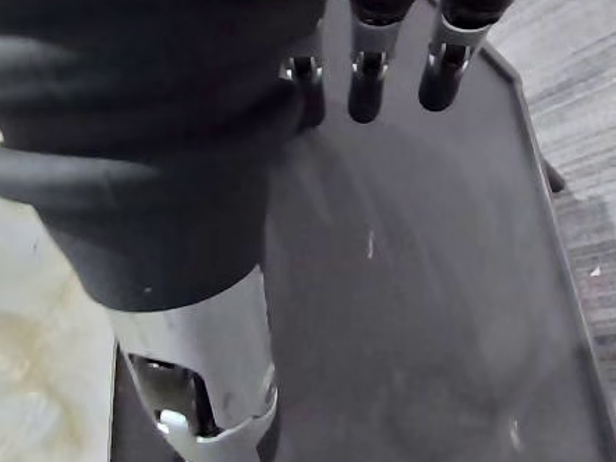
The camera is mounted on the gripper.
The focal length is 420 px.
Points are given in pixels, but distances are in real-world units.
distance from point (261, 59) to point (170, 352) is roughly 4.4 cm
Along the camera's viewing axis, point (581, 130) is 58.0 cm out.
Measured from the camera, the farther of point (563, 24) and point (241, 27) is point (563, 24).
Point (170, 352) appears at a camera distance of 6.3 cm.
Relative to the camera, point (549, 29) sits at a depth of 63.4 cm.
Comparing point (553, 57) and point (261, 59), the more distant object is point (553, 57).
